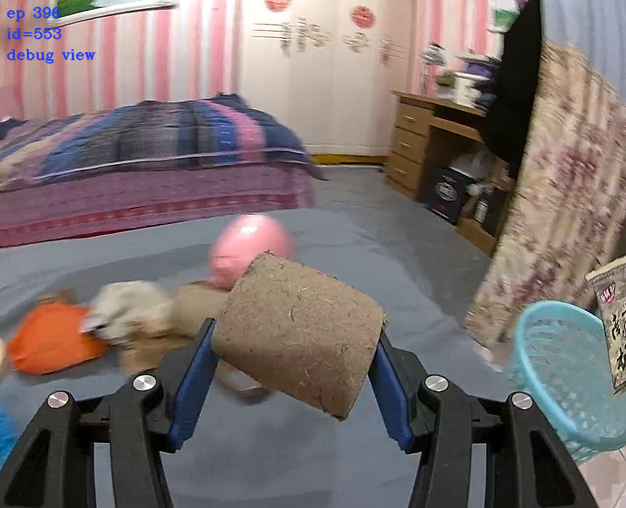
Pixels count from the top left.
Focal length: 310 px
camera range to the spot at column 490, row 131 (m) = 1.21
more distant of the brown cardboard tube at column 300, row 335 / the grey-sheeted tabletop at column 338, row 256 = grey-sheeted tabletop
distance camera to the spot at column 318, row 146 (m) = 2.53
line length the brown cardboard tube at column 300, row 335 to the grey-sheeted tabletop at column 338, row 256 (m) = 0.30
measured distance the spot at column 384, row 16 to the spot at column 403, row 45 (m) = 0.33
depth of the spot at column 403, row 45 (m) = 2.27
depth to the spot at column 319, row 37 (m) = 2.02
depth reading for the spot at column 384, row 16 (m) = 2.07
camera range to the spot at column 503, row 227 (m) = 1.39
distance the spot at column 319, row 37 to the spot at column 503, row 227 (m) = 1.94
